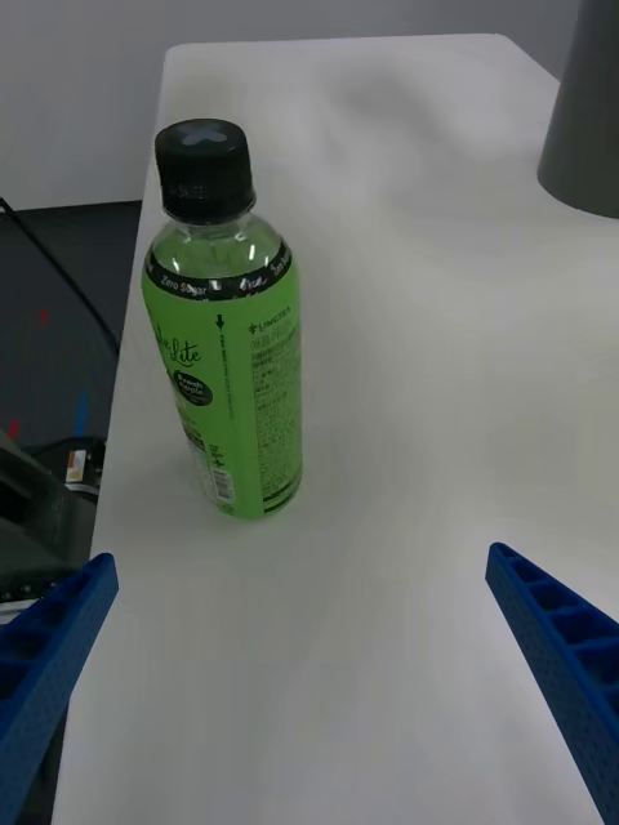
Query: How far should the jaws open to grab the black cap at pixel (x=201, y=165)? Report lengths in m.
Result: about 0.029m
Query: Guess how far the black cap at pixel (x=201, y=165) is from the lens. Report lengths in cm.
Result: about 15.6cm
